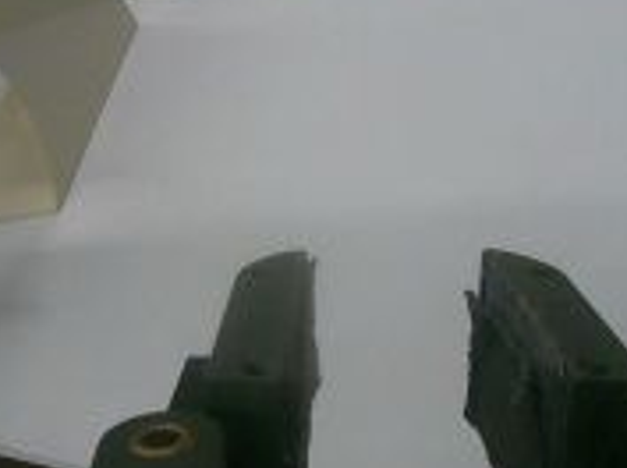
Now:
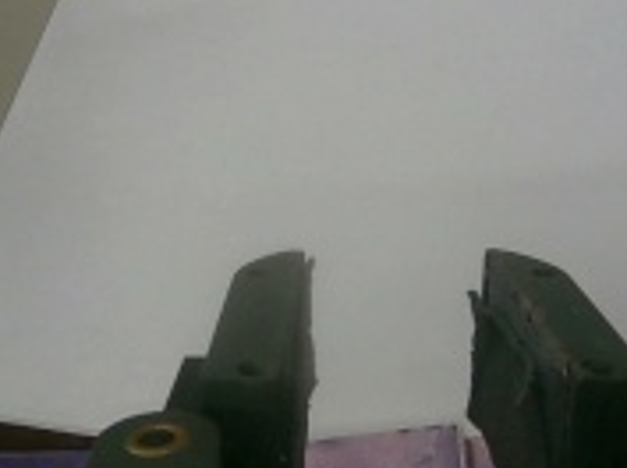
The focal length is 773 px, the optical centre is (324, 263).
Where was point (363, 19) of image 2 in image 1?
[446, 82]
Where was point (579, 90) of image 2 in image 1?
out of view
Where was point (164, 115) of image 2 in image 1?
[244, 167]
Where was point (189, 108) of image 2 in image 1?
[270, 162]
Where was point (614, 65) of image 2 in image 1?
out of view
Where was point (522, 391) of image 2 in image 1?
on the gripper
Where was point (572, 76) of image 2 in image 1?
out of view
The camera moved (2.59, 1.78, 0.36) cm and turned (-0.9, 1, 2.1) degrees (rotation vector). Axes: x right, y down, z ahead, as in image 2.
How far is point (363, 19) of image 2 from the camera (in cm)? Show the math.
In image 1: (446, 82)
Lens distortion: small
Corrected for the turn = (446, 82) rotated by (0.9, -1, -2.1) degrees = (426, 66)
Shift in x = 426 − 363 = 63 px
Pixels from centre = 426 − 324 = 102 px
Depth = (focal length × move right − pixels from centre × move ahead) ÷ shift = (773 × 2.59 − 102 × 0.36) ÷ 63 = (2002.07 − 36.72) ÷ 63 = 1965.35 ÷ 63 = 31.2 cm
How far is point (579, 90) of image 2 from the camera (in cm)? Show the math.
In image 1: out of view, so can't triangulate
Depth by eye ≈ 25.0 cm
